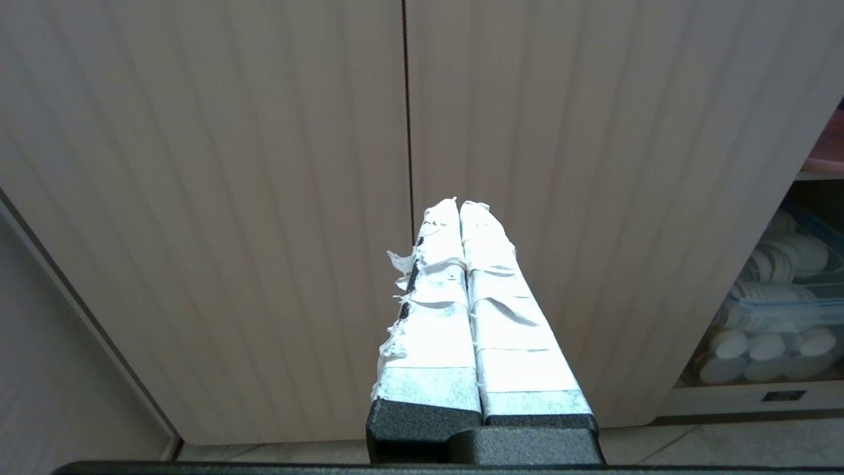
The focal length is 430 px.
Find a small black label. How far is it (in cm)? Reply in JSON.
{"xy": [778, 394], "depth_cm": 76.9}
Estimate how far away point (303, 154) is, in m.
0.420
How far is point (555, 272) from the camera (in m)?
0.534
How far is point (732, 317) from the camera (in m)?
0.699
